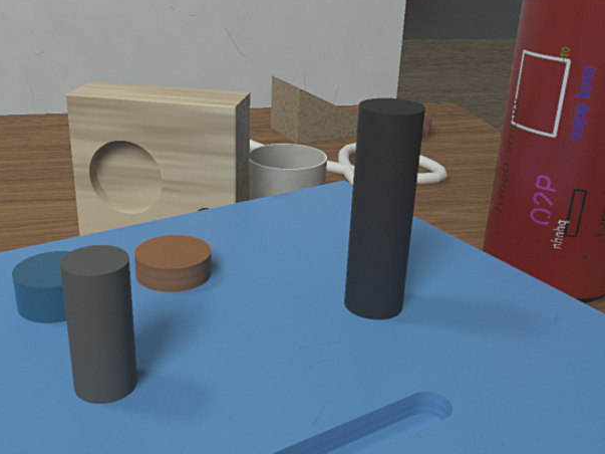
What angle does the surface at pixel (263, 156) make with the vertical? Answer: 0 degrees
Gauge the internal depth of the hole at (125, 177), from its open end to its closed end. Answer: 0.6 cm
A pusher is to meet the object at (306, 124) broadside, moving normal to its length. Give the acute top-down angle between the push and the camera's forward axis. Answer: 28 degrees
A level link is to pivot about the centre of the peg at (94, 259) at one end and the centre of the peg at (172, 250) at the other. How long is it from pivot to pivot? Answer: 5.7 cm
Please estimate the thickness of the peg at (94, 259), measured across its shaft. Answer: 1.5 cm
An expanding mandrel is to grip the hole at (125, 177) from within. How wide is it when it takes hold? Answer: 3.2 cm
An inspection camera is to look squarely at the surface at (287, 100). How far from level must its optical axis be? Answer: 0 degrees
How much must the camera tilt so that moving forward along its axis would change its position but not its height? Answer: 24 degrees
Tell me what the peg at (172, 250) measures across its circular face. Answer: 2.4 cm
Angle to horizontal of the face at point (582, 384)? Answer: 0 degrees
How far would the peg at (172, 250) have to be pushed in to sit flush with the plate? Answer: 0.8 cm
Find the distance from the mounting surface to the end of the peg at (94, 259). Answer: 3.4 cm
